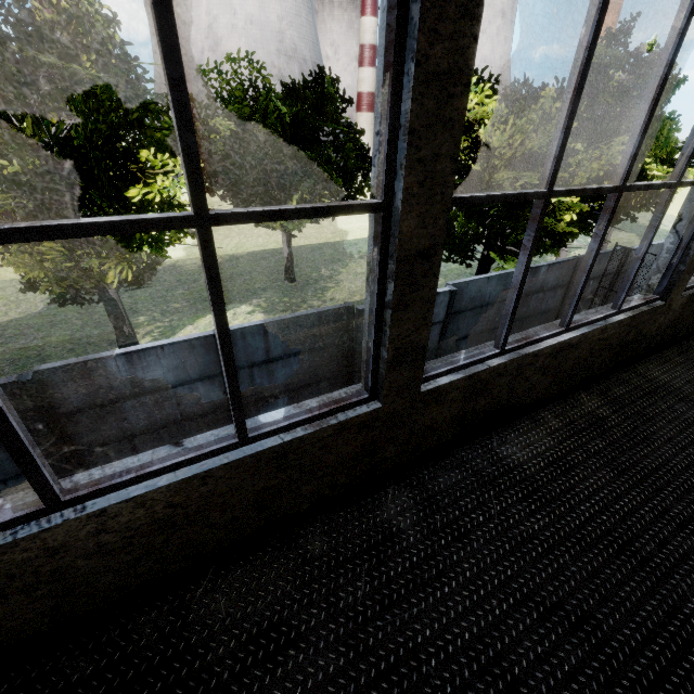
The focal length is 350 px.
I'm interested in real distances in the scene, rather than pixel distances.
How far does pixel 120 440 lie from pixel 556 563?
23.8ft

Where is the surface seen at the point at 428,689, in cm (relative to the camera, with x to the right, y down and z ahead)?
(44, 185, 188)

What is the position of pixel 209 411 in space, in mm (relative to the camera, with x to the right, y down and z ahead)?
(-2920, 1373, 7387)

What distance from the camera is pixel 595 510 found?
2.81 m

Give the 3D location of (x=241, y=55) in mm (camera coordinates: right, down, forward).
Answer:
(-16120, -44392, 52906)

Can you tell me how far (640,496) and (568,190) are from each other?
2.58 metres

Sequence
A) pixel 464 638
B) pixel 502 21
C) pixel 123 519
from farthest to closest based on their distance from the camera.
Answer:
pixel 502 21 → pixel 464 638 → pixel 123 519

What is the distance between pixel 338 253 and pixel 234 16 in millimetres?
52738

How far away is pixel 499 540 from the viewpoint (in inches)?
102

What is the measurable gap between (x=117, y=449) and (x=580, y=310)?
1531cm

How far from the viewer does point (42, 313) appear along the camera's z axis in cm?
1540

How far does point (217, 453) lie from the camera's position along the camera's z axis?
6.68ft

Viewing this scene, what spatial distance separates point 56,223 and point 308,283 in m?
18.3

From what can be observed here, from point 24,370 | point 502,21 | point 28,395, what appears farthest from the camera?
point 502,21

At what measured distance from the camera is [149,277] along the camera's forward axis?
11.2m

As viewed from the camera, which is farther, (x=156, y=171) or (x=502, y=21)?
(x=502, y=21)

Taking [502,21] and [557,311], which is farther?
[502,21]

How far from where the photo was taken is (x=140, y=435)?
6.87 m

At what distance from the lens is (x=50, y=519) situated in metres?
1.69

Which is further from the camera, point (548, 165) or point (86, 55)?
point (86, 55)

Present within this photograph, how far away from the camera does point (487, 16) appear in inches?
2781

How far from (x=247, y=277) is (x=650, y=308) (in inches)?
736

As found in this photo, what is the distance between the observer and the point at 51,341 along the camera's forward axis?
13.4 metres
